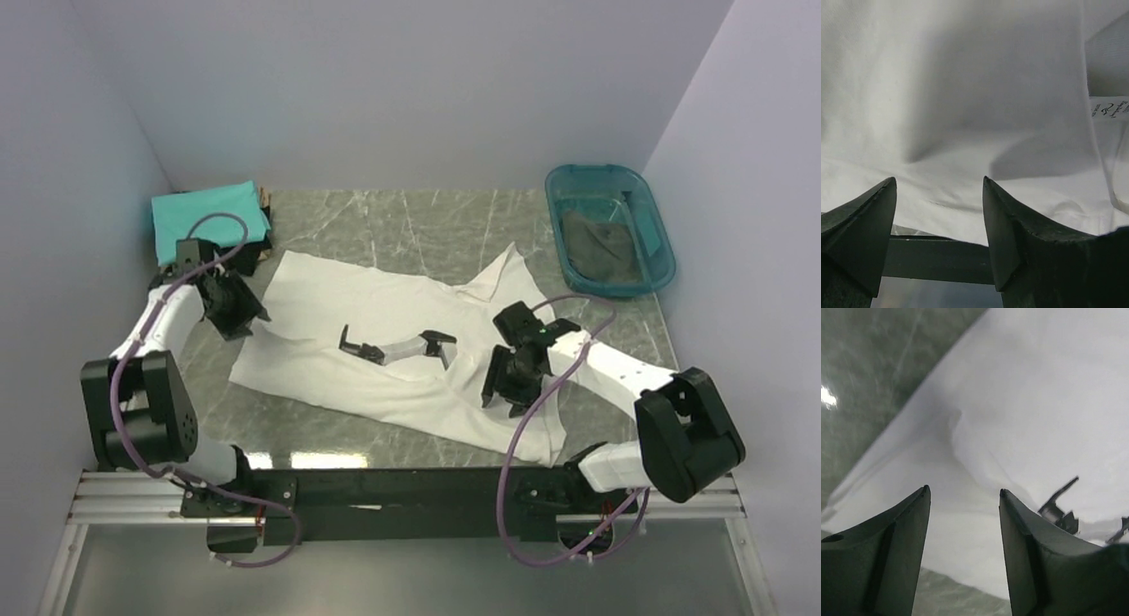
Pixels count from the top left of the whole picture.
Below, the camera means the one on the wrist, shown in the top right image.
I want to know the distance between the gripper fingertips and the small printed label @ (1112, 107).

Close to 96 mm.

